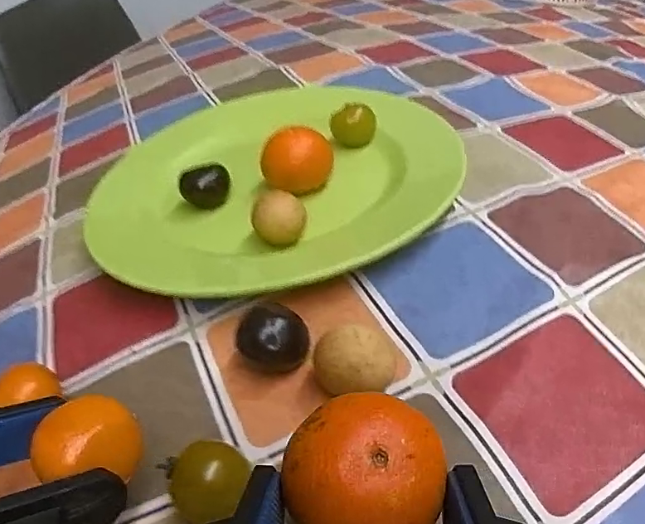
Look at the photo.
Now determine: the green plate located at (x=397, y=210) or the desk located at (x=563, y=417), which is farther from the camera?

the green plate

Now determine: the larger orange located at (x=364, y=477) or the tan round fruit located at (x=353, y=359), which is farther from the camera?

the tan round fruit

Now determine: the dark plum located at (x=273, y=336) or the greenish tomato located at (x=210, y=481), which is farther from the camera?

the dark plum

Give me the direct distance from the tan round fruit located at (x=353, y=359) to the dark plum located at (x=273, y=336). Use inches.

~1.3 in

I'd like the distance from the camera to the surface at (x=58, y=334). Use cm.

~23.3 cm

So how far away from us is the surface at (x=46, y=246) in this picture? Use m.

~0.301 m

